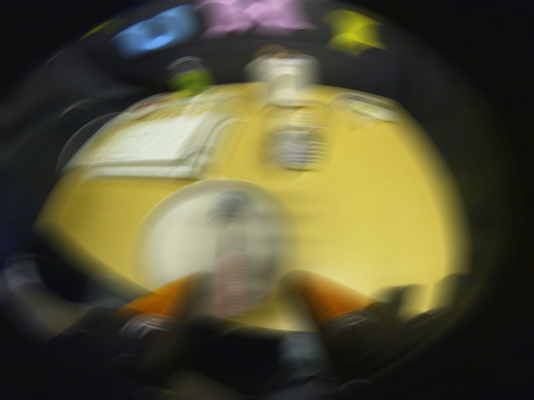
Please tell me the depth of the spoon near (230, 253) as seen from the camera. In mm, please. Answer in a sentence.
I'd estimate 205 mm.
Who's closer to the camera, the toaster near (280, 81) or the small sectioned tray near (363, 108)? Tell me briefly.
The toaster.
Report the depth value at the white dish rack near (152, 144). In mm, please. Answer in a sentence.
Its depth is about 362 mm.
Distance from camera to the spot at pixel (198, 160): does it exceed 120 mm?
Yep
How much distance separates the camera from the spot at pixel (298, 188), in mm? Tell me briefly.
Roughly 271 mm from the viewpoint.
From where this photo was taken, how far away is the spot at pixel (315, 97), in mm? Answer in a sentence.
I'd say 472 mm.
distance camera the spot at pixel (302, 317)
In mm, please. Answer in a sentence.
The camera is 99 mm from the spot at pixel (302, 317).
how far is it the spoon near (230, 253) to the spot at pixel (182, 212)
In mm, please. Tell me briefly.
Best guess: 103 mm.
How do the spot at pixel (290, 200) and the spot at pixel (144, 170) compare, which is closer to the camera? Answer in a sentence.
The spot at pixel (290, 200) is the nearer one.
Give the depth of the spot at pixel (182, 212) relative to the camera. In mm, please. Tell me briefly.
Roughly 246 mm from the viewpoint.
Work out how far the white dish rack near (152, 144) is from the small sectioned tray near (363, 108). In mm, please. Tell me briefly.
Close to 574 mm.
